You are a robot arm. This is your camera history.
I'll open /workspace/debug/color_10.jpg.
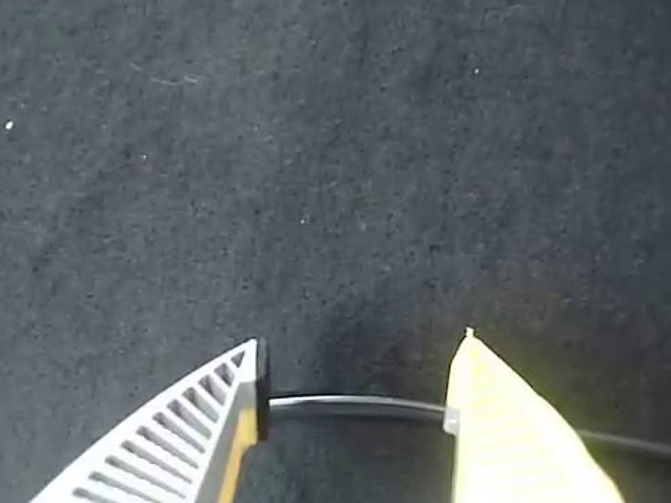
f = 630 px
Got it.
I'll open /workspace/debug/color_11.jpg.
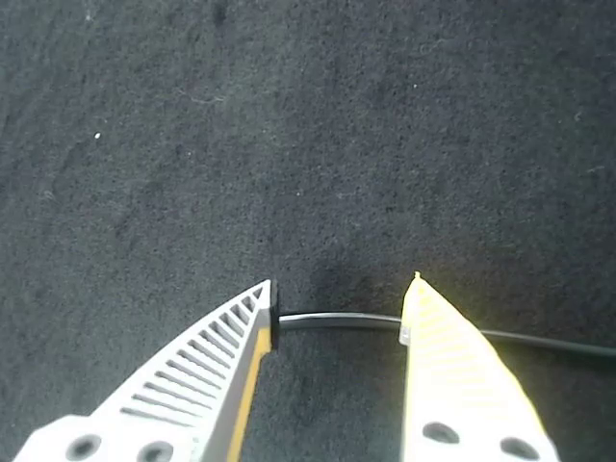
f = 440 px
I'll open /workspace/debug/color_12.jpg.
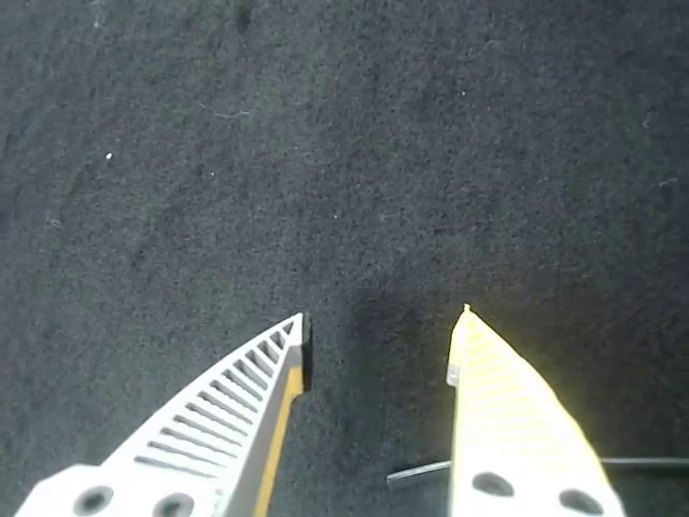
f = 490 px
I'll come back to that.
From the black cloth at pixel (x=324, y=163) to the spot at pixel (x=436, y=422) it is 0.079 metres.
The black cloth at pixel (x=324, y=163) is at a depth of 0.144 metres.
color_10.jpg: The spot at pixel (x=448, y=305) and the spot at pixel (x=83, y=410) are 0.090 metres apart.
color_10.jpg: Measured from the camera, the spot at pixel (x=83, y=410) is 0.149 metres away.
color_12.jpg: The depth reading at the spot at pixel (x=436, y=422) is 0.134 metres.
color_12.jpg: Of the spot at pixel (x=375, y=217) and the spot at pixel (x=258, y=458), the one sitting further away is the spot at pixel (x=375, y=217).
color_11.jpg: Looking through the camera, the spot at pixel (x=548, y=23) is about 0.127 metres away.
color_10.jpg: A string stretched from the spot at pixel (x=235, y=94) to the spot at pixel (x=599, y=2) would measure 0.080 metres.
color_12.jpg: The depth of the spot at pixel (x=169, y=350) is 0.155 metres.
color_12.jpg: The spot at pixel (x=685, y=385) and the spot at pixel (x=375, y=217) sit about 0.088 metres from each other.
